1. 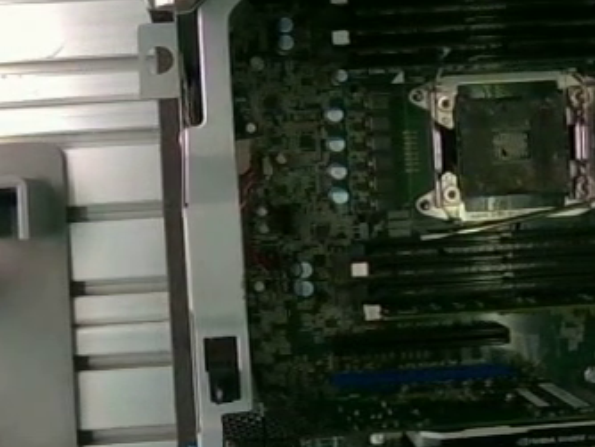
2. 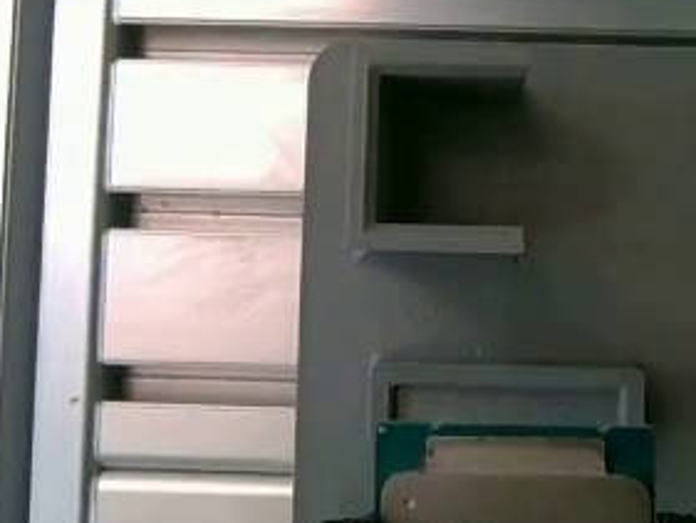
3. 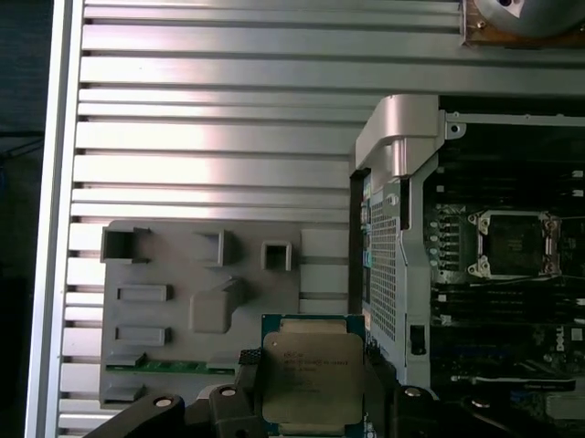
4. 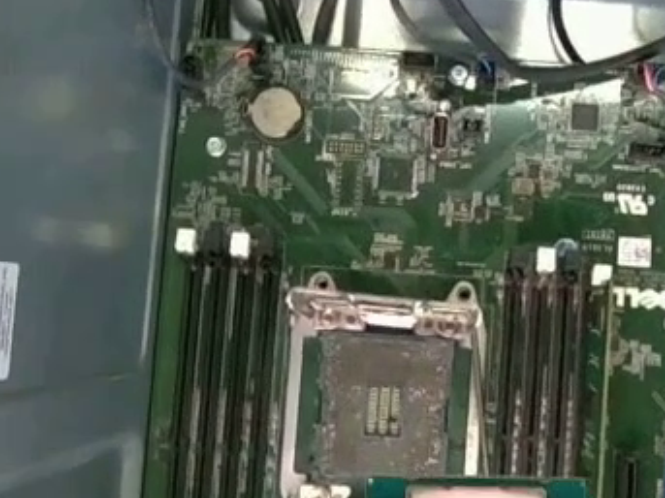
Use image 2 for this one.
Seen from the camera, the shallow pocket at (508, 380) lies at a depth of 20.9 cm.
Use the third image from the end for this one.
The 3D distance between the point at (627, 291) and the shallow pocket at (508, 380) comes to 3.4 cm.
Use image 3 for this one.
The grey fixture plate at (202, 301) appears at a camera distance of 26.6 cm.
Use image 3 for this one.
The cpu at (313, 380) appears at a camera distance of 15.1 cm.
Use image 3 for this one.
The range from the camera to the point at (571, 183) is 38.6 cm.
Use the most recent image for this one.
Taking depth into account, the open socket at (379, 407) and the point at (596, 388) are 8.4 cm apart.
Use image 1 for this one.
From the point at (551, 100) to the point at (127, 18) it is 22.6 cm.
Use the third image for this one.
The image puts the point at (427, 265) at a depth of 24.2 cm.
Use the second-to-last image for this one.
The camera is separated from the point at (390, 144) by 26.4 cm.
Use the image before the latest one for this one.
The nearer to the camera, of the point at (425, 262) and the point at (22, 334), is the point at (425, 262).
